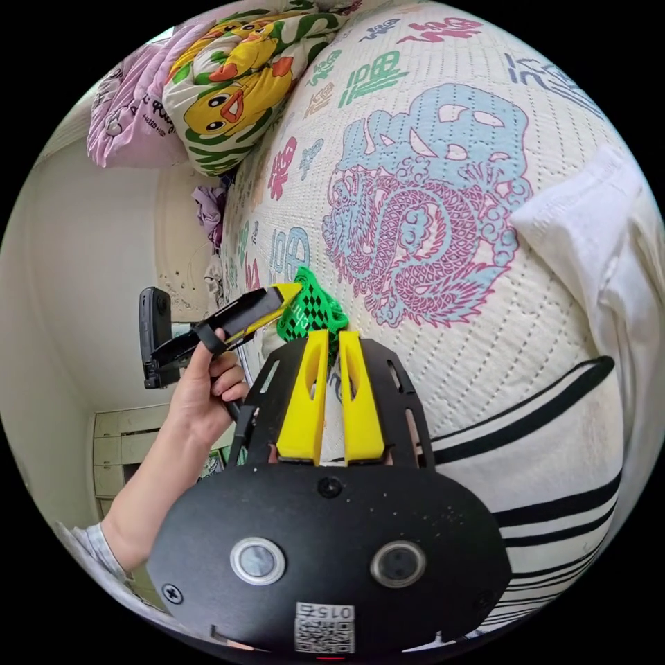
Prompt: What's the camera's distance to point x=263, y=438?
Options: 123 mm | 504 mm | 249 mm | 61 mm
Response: 61 mm

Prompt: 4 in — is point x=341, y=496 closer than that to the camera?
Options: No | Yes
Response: Yes

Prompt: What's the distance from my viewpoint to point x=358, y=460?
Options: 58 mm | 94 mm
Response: 58 mm

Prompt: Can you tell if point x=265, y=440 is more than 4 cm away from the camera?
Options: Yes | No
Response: Yes

